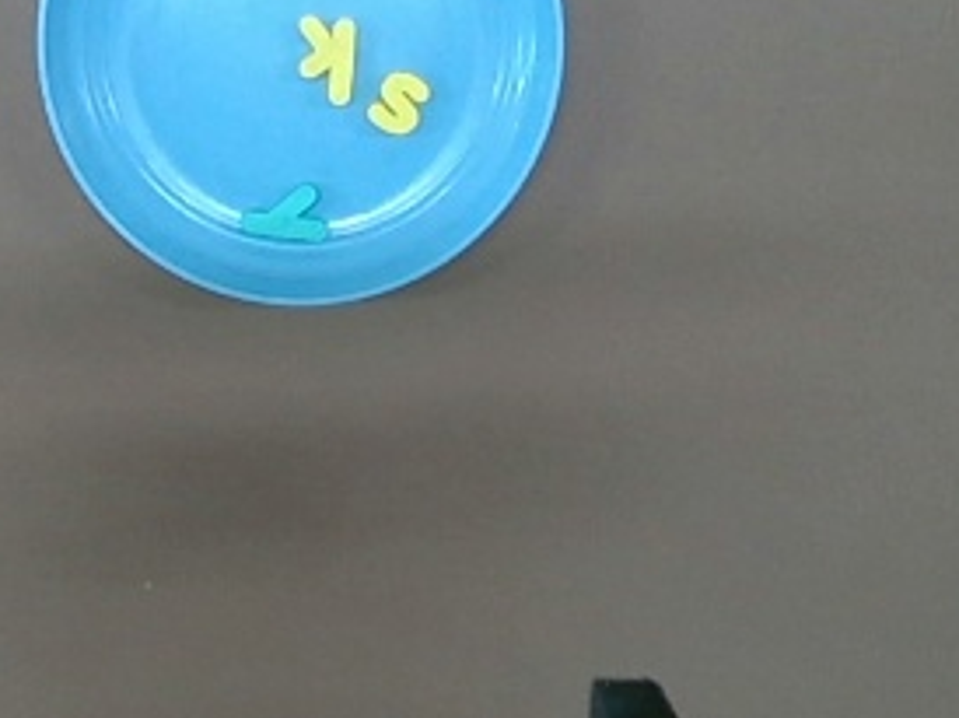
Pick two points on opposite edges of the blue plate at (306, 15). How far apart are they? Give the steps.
Actual size: about 19.6 cm
Opposite edges: (40, 42), (561, 42)
Size in pixels = 561 - 40 = 521 px
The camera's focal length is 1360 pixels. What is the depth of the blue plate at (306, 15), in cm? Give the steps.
Depth = focal length * actual size / size in pixels = 1360 * 19.6 / 521 = 51.2 cm
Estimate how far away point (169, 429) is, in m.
0.559
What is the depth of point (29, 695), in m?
0.581
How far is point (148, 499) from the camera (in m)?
0.564
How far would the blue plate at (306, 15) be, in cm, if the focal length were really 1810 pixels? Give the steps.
Depth = focal length * actual size / size in pixels = 1810 * 19.6 / 521 = 68.1 cm
